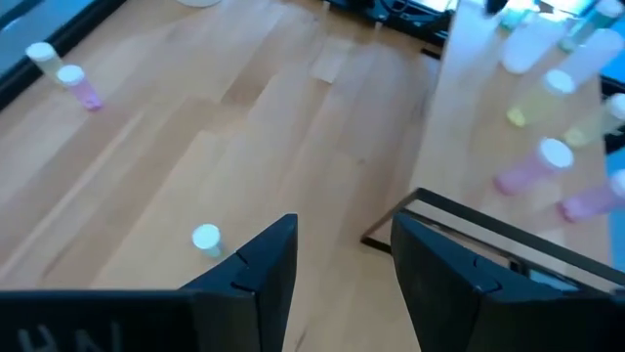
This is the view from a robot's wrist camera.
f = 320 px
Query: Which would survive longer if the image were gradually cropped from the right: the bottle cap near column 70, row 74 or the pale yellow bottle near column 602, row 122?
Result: the bottle cap
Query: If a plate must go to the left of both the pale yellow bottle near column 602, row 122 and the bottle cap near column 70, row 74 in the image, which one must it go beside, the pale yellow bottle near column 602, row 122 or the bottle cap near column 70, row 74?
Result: the bottle cap
